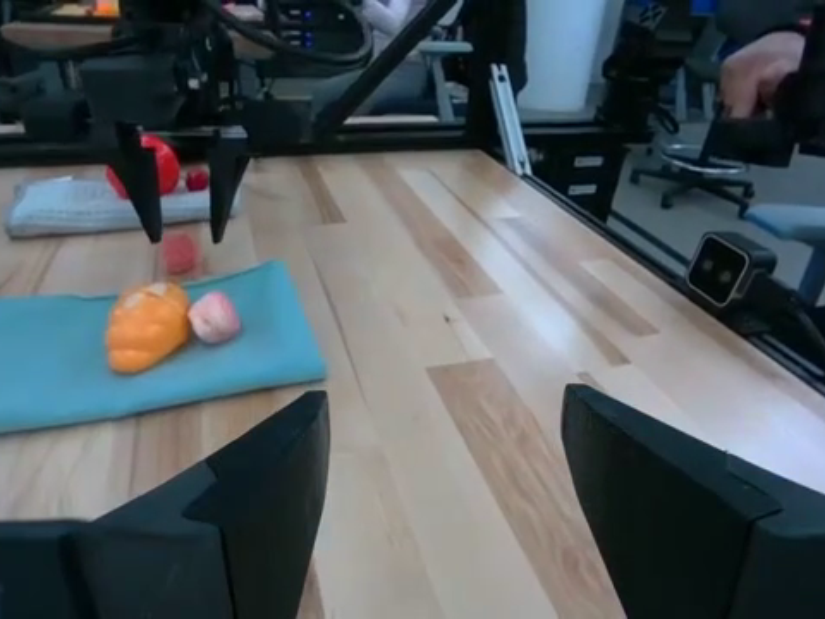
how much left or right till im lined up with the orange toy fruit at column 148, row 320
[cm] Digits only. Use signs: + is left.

15.0

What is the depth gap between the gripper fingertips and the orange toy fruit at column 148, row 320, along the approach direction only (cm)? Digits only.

19.9

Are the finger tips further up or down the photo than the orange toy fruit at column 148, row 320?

down

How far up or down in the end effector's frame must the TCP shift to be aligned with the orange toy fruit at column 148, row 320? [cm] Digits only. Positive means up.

-5.5

